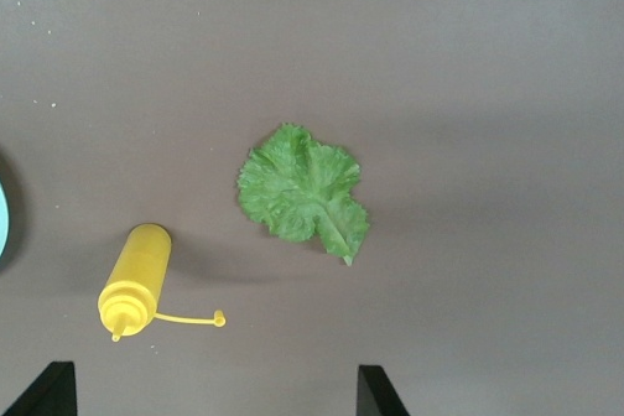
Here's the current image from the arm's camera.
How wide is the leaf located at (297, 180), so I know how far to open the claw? 5.7 inches
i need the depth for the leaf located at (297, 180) 19.4 inches
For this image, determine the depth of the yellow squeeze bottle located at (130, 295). 15.0 inches
